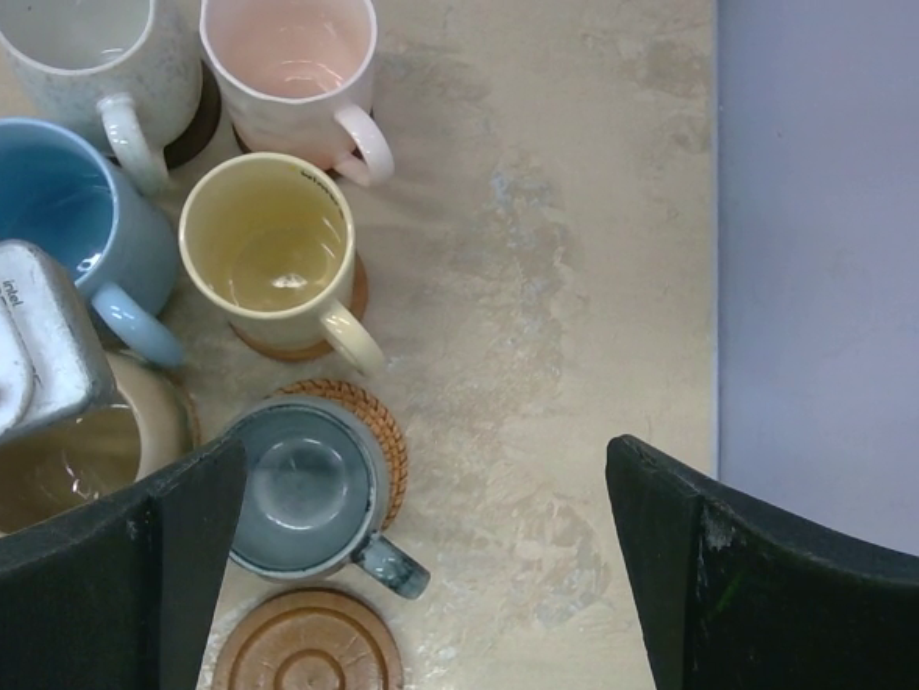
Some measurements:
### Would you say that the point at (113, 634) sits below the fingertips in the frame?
Yes.

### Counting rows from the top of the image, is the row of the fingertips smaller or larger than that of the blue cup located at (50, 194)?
Larger.

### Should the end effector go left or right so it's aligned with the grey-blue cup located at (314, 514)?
Left.

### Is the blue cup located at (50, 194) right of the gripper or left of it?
Left.

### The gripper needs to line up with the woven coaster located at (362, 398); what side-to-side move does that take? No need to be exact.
Left: 4 cm.

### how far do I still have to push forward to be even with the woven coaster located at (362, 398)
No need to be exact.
15 cm.

